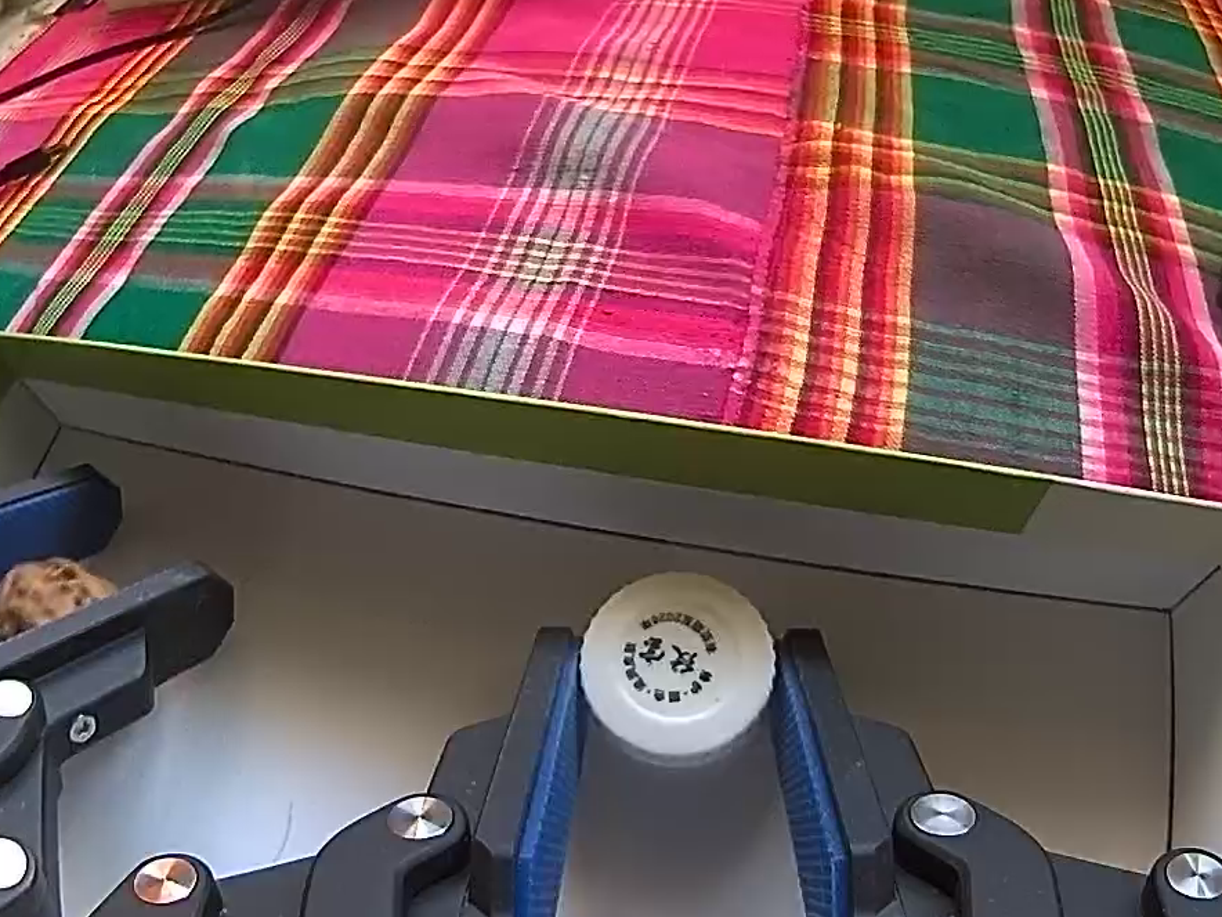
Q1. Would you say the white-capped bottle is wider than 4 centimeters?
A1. No.

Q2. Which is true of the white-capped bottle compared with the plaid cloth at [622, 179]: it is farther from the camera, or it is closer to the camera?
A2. closer

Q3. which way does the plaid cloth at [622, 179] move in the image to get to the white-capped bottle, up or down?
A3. down

